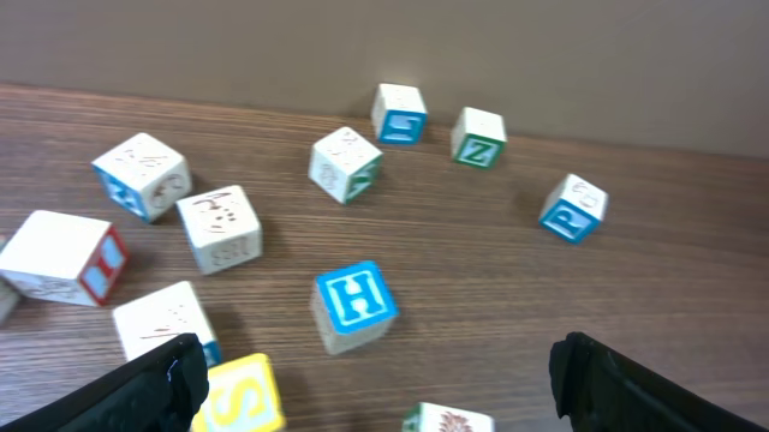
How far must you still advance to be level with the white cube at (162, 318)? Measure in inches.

1.9in

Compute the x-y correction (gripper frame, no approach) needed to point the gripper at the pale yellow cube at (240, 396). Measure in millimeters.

left 52mm / down 50mm

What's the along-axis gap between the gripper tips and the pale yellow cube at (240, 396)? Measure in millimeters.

28mm

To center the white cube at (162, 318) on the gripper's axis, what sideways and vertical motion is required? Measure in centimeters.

left 8.7cm / down 3.2cm

